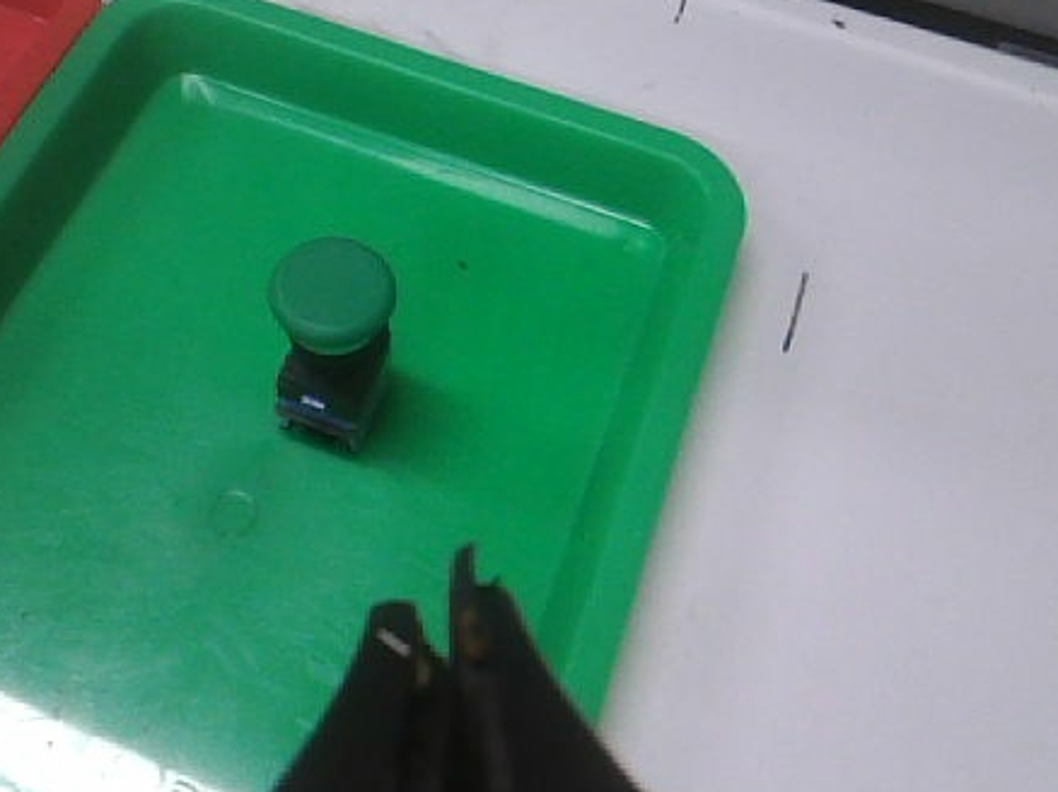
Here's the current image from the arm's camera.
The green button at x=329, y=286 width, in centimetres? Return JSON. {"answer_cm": 3.6}
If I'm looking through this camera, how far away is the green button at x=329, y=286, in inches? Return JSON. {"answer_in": 13.8}
